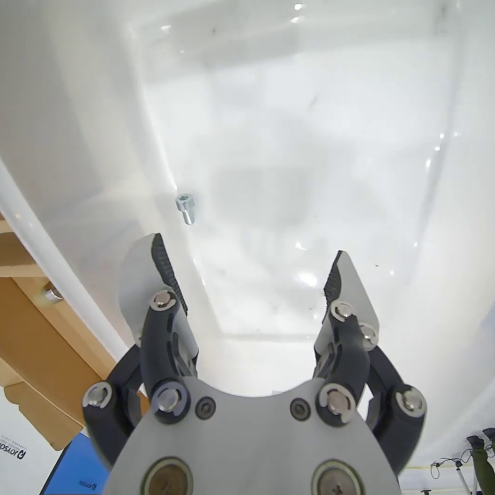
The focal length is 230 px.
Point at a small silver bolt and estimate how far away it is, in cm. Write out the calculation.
Location: (186, 208)
Opposite edges: (183, 194), (190, 224)
Apparent size = √((190 − 183)² + (224 − 194)²) = 31 px
Actual size ≈ 2.3 cm
Depth = focal length × actual size / apparent size = 230 × 2.3 / 31 = 17.1 cm
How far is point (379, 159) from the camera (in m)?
0.13
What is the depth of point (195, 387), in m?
0.07
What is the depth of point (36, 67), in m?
0.13
